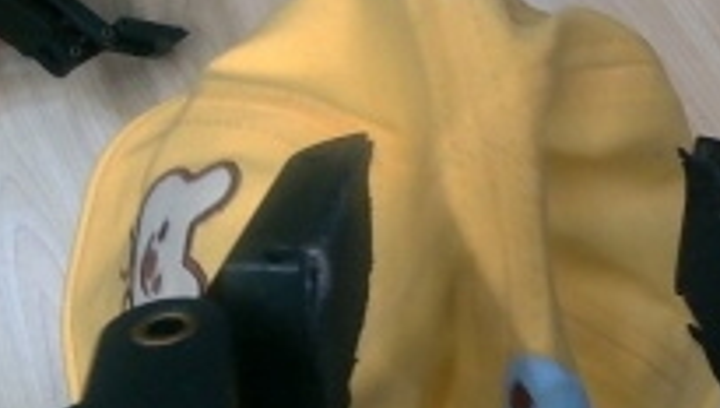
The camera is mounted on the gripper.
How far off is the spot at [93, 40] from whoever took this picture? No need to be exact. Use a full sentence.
Along the camera's viewing axis, the spot at [93, 40] is 39 centimeters out.

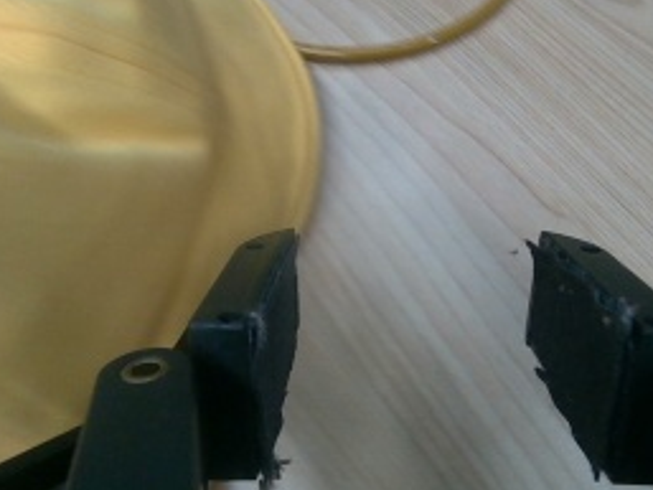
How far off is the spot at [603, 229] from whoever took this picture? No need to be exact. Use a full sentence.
Along the camera's viewing axis, the spot at [603, 229] is 18 centimeters out.

